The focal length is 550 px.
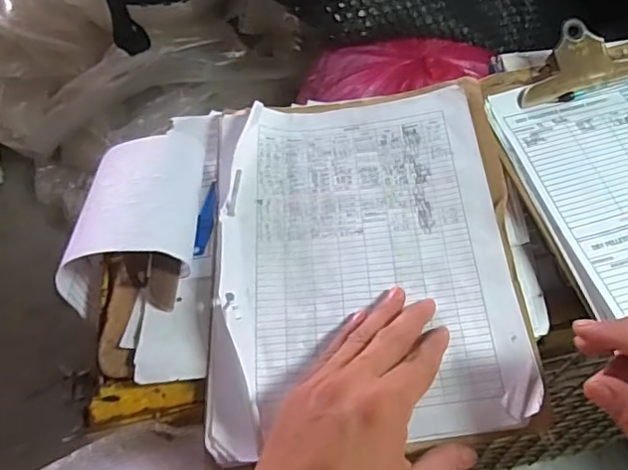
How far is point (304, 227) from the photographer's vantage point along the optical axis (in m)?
0.443

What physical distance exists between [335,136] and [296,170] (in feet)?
0.160

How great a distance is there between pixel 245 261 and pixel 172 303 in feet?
0.188

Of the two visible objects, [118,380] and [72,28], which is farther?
[72,28]

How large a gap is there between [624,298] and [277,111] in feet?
1.063

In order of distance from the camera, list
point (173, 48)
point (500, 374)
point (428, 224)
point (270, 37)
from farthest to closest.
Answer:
point (173, 48) → point (270, 37) → point (428, 224) → point (500, 374)

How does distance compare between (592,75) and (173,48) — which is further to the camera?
(173,48)

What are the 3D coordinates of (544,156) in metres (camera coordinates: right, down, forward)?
(0.190, -0.064, 0.429)

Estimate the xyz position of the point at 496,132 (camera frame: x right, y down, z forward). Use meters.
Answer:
(0.155, -0.087, 0.448)

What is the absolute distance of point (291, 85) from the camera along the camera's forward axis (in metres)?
1.515

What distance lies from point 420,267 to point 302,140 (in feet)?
0.507

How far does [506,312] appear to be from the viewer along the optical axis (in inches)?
15.51

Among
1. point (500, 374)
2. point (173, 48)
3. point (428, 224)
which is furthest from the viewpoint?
point (173, 48)

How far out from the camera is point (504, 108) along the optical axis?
0.457 metres

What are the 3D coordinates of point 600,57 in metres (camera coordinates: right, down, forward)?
(0.264, -0.163, 0.462)

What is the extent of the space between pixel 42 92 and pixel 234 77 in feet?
2.448

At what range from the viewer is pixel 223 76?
161.2cm

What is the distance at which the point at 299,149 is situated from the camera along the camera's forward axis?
1.572 feet

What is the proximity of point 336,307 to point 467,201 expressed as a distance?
13.4cm

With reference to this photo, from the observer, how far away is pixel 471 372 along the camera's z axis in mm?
381

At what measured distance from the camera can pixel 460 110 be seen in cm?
46.7

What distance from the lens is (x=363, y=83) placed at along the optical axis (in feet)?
4.207

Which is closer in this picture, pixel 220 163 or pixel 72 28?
pixel 220 163
